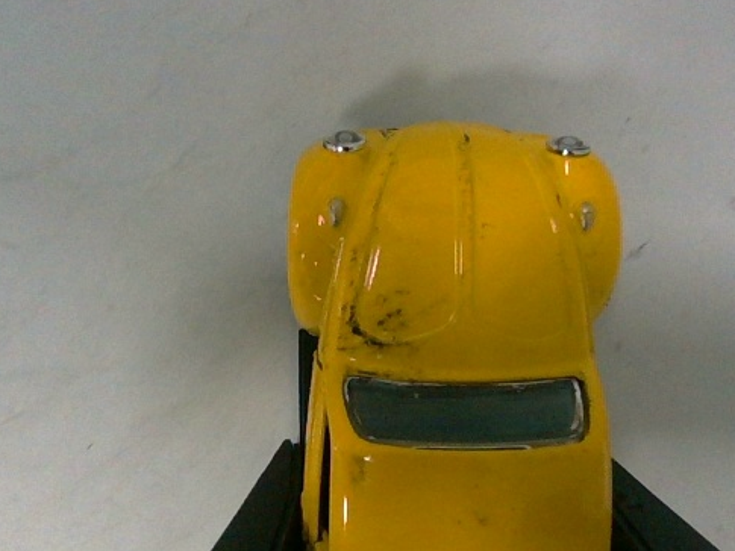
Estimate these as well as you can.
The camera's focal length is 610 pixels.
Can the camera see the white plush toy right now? no
